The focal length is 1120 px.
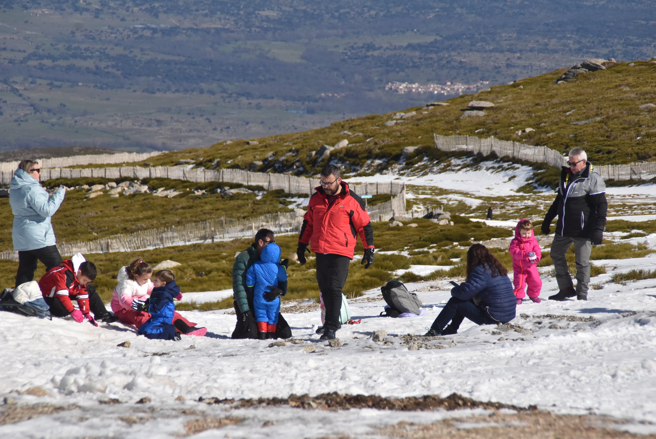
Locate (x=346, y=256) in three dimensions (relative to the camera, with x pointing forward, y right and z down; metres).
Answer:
(14.73, 0.24, 0.48)

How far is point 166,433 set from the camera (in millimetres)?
7781

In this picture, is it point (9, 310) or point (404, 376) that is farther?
point (9, 310)

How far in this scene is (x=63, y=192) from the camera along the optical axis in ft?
53.4

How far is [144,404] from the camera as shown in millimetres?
9055

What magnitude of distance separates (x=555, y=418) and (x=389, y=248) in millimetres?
35795

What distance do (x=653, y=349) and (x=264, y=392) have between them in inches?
149

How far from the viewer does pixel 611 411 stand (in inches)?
319

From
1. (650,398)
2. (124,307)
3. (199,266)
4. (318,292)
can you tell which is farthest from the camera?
(199,266)

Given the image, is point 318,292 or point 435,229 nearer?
point 318,292

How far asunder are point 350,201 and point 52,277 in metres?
4.35

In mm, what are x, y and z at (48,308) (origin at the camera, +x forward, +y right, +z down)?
(15219, -3794, 1202)

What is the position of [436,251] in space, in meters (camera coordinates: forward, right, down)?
(38.50, 3.71, 1.11)

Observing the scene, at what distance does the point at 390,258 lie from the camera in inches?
1438

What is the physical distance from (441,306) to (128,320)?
5355mm

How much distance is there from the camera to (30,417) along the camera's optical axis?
834 centimetres

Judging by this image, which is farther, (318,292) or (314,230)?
(318,292)

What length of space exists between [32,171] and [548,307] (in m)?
7.79

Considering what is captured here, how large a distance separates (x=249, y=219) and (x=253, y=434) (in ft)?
195

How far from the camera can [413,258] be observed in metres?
36.5

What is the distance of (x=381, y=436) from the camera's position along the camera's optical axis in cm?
747

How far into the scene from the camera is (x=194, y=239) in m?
64.1

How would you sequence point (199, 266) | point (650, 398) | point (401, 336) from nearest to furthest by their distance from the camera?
point (650, 398), point (401, 336), point (199, 266)
